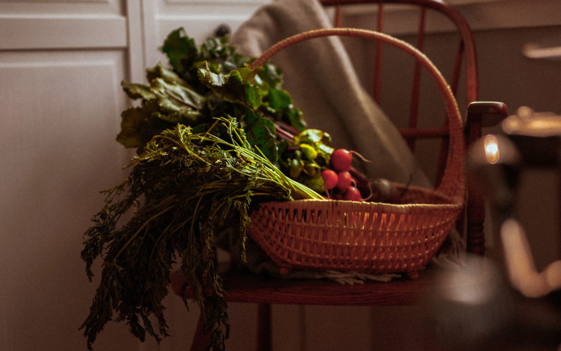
Camera-to-chair seat near x=324, y=290 range?
[a] 44.1 in
[b] 157.6 in
[c] 83.4 in
-> [a] 44.1 in
At what distance from the camera does the radish near x=343, y=159 appear?
[a] 21.9 in
[b] 10.1 in
[c] 47.5 in
[d] 102.8 in
-> [c] 47.5 in
What's the distance to the point at x=394, y=252 from the camera position?
[a] 44.3 in
[b] 22.9 in
-> [a] 44.3 in
How far from the camera would you say the point at x=168, y=225 is?
[a] 22.0 in
[b] 11.8 in
[c] 40.9 in
-> [c] 40.9 in
How far off is the wicker basket near x=366, y=220 from the chair seat near x=324, y=290?
[a] 3.1 in
[b] 5.5 in
-> [b] 5.5 in
Which of the wicker basket near x=366, y=220 and the point at x=22, y=192 is at the greater distance from the camera?
[a] the wicker basket near x=366, y=220
[b] the point at x=22, y=192
-> [b] the point at x=22, y=192
How far back from the lens is the red radish bunch near x=342, y=176?
[a] 25.4 in
[b] 47.3 in
-> [b] 47.3 in
